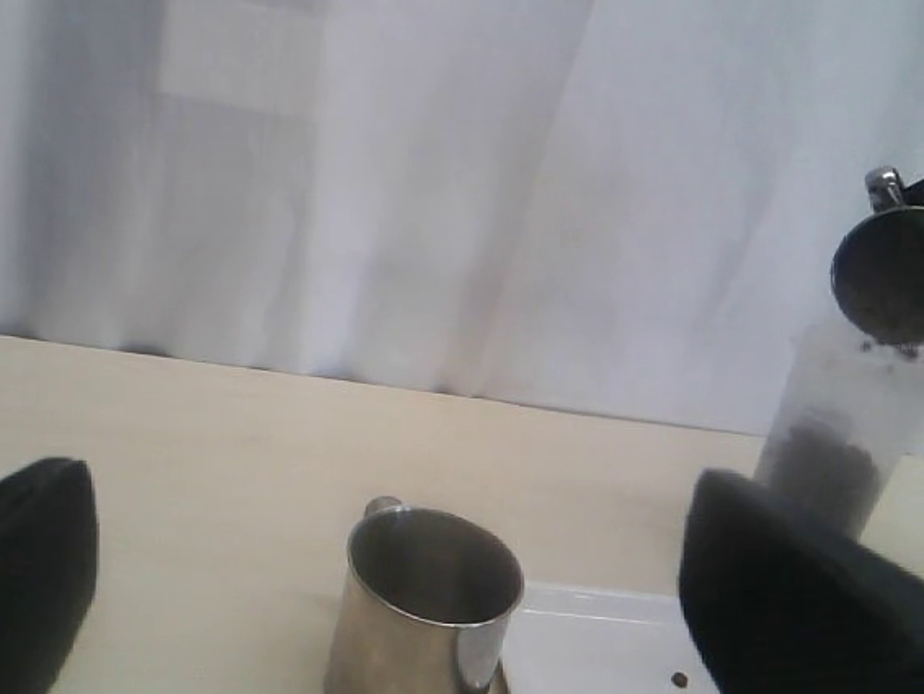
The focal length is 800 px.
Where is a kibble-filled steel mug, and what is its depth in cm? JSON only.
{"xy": [431, 591], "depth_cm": 40.8}
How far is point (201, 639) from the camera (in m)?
0.40
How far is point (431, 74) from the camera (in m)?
0.62
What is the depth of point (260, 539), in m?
0.49
